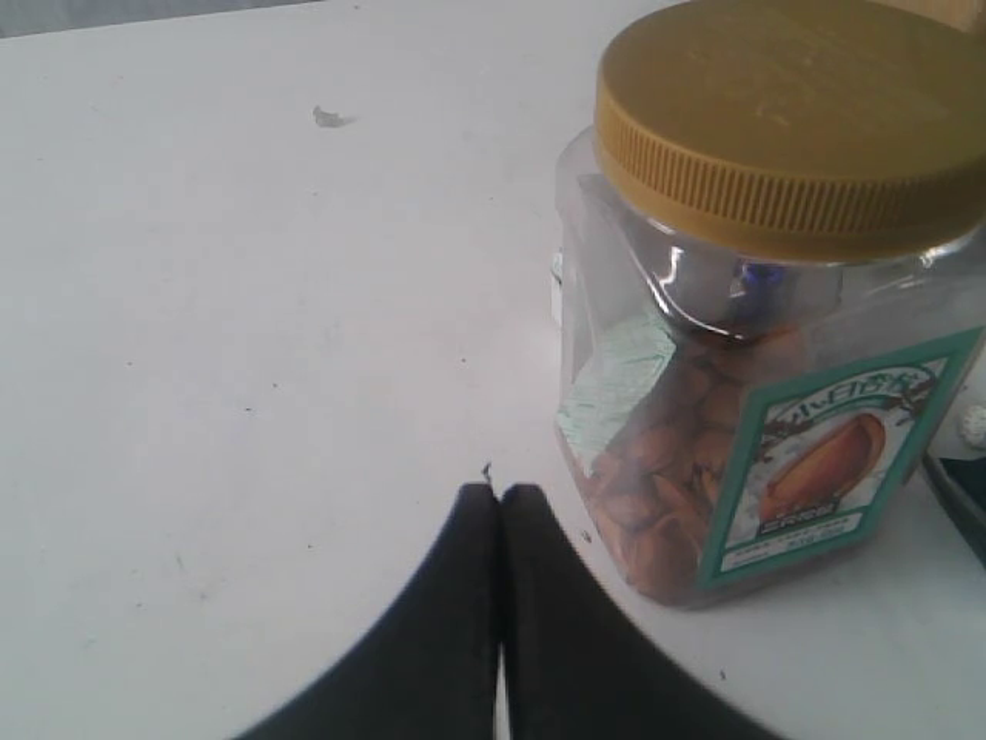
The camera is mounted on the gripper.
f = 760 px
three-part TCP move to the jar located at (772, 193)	Right by 49 mm, up by 47 mm and forward by 38 mm
